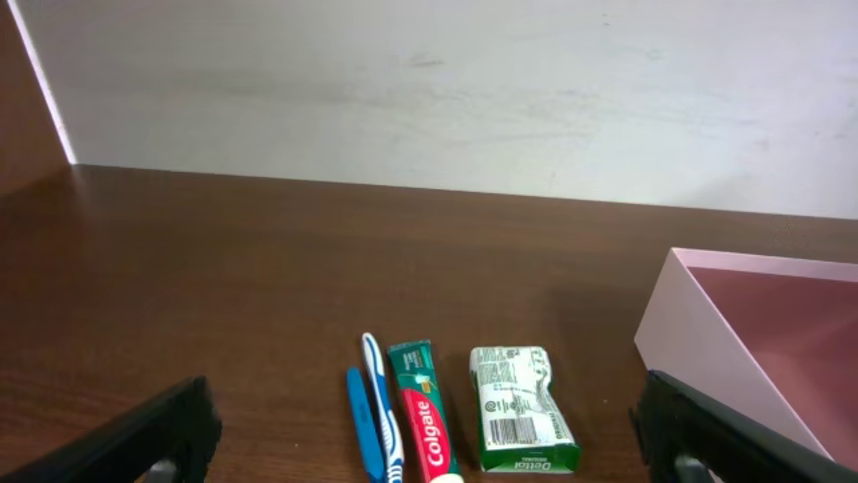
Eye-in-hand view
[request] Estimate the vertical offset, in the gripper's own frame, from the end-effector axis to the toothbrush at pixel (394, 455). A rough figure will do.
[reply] down by 149 mm
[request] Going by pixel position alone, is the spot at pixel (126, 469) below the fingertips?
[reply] yes
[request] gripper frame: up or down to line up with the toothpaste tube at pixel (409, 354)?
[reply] down
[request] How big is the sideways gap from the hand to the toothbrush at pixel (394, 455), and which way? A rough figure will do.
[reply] left by 20 mm
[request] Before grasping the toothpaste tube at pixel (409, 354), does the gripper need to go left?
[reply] yes
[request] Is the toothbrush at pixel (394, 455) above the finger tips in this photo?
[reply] no
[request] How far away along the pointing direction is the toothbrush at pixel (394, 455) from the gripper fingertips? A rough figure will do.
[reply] 101 mm
